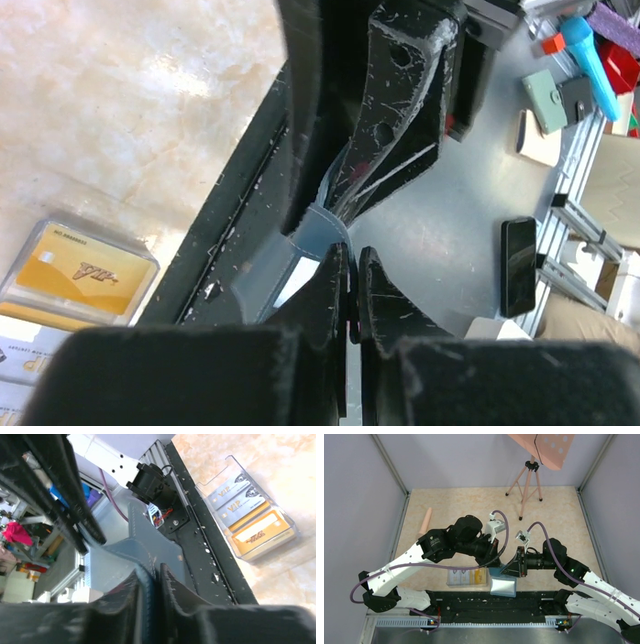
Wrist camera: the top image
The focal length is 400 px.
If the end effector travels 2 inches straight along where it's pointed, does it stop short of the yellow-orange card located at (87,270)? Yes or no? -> Yes.
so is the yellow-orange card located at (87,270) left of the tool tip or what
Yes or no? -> Yes.
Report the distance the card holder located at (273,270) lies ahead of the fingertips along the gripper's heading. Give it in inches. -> 0.3 inches.
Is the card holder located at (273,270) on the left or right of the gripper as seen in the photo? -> Left.
